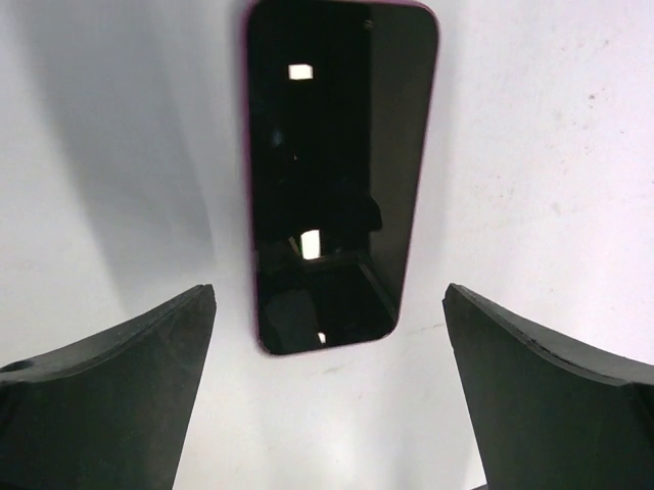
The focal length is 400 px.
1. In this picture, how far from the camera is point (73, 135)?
Approximately 0.133 m
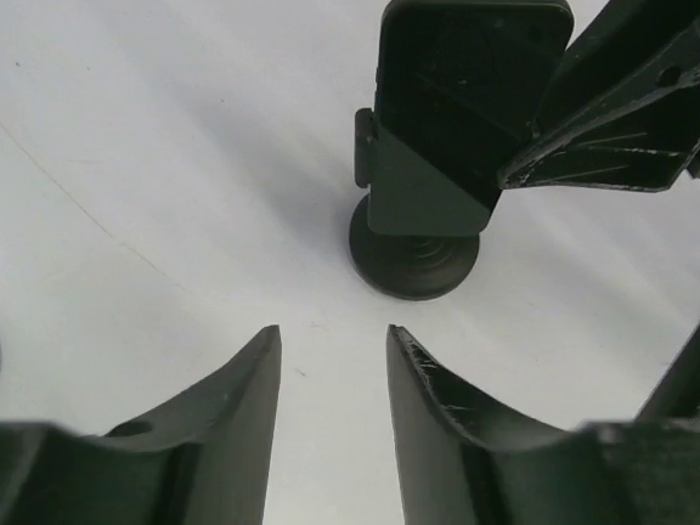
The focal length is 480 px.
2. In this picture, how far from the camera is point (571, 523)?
Approximately 0.038 m
